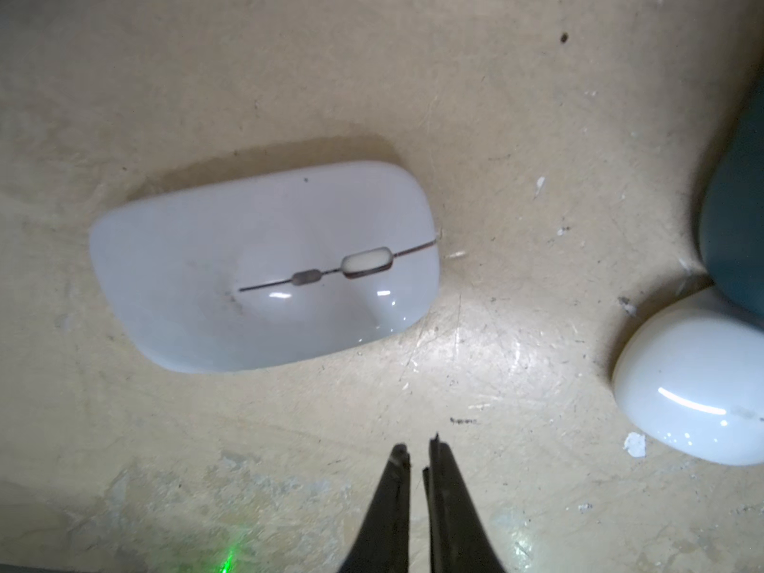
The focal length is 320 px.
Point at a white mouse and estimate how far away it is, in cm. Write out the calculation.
Pixel: (266, 270)
Endpoints: (107, 298), (434, 241)
Apparent size = sqrt((434 - 107)**2 + (298 - 241)**2) = 332 px
Physical size ~ 10.1 cm
Depth = focal length * physical size / apparent size = 320 * 10.1 / 332 = 9.7 cm
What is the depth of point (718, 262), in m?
0.118
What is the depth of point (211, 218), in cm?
8.8
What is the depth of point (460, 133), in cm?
11.1
